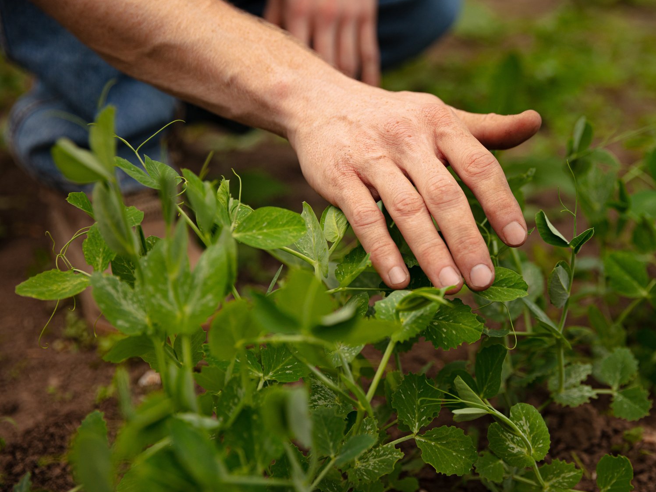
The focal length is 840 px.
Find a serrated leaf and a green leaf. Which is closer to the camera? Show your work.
Serrated leaf: pixel (53, 285), depth ≈ 54.4 cm
Green leaf: pixel (93, 458), depth ≈ 42.5 cm
Compare the depths: 42.5 < 54.4
Closer: green leaf
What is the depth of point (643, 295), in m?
0.720
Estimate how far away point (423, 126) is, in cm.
66.0
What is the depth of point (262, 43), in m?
0.735
